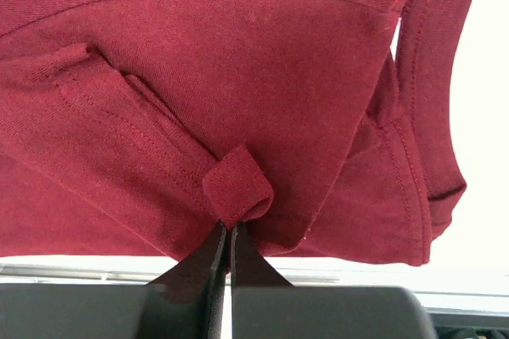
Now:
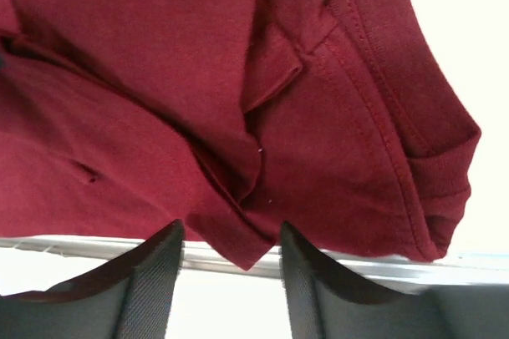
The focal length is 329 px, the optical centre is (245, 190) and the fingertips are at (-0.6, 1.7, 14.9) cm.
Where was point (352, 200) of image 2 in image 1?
[378, 228]
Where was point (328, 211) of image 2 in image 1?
[355, 231]
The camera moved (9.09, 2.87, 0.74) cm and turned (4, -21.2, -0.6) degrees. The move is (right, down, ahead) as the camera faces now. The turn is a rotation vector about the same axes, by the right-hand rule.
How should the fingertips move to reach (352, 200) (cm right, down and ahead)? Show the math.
Same point in image 1: (378, 228)
Lens distortion: small
With the camera's turn undone = (378, 228) rotated by (-4, 21.2, 0.6) degrees = (557, 268)
Parallax in x = 557 - 352 = 205 px
Pixels from centre = 557 - 245 = 312 px
Depth = (focal length × move right - pixels from centre × move ahead) / parallax = (329 × 9.09 - 312 × 0.74) / 205 = (2990.61 - 230.88) / 205 = 2759.73 / 205 = 13.5 cm
Right of the camera = (x - centre x) × depth / focal length = (352 - 245) × 13.5 / 329 = 4.4 cm
Down from the camera = (y - centre y) × depth / focal length = (200 - 190) × 13.5 / 329 = 0.4 cm
Offset = (right, down, depth) - fingertips = (4.4, 0.4, 13.5) - (-0.6, 1.7, 14.9) = (5.0, -1.3, -1.4) cm
Between the fingers? no
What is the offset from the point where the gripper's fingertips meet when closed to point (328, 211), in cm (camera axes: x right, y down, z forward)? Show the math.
Same point in image 1: (355, 231)
Lens distortion: small
With the camera's turn undone = (355, 231) rotated by (-4, 21.2, 0.6) degrees = (520, 270)
Parallax in x = 520 - 328 = 192 px
Pixels from centre = 520 - 245 = 275 px
Depth = (focal length × move right - pixels from centre × move ahead) / parallax = (329 × 9.09 - 275 × 0.74) / 192 = (2990.61 - 203.5) / 192 = 2787.11 / 192 = 14.5 cm
Right of the camera = (x - centre x) × depth / focal length = (328 - 245) × 14.5 / 329 = 3.7 cm
Down from the camera = (y - centre y) × depth / focal length = (211 - 190) × 14.5 / 329 = 0.9 cm
Offset = (right, down, depth) - fingertips = (3.7, 0.9, 14.5) - (-0.6, 1.7, 14.9) = (4.3, -0.8, -0.4) cm
Between the fingers? maybe
